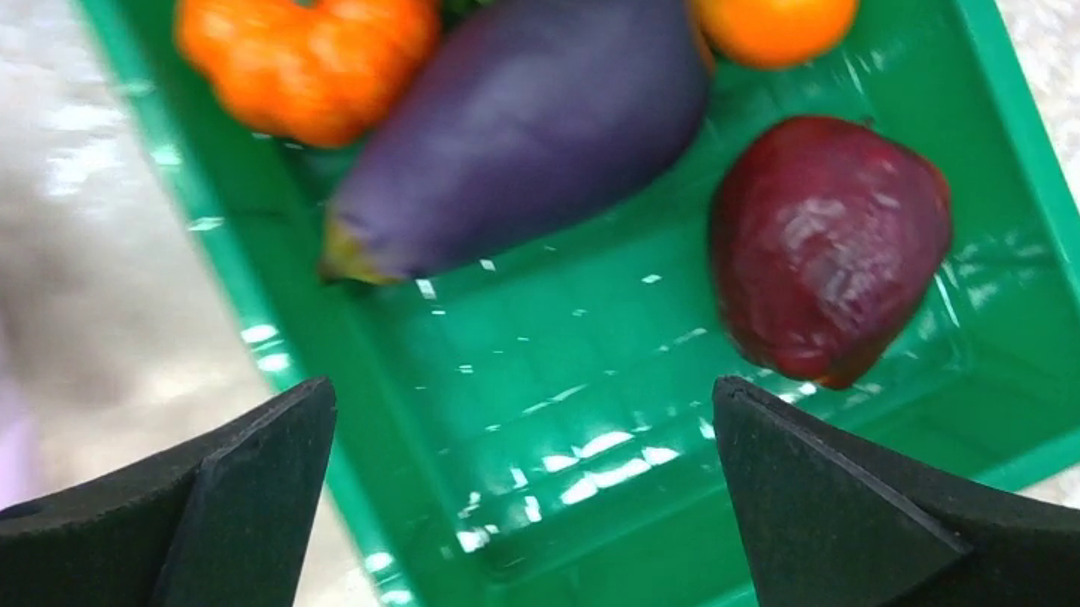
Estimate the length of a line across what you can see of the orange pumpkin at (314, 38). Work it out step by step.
Actual size ≈ 8.0 cm
Edge pixels: (175, 38), (437, 38)
Size in the image = 437 - 175 = 262 px
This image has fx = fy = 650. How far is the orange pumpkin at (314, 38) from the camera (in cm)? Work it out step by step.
Distance from the camera = focal length × actual size / size in the image = 650 × 8.0 / 262 = 19.8 cm
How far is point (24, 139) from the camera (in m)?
0.247
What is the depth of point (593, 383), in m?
0.257
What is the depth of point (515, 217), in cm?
19.8
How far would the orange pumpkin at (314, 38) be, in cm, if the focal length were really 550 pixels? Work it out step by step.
Distance from the camera = focal length × actual size / size in the image = 550 × 8.0 / 262 = 16.8 cm
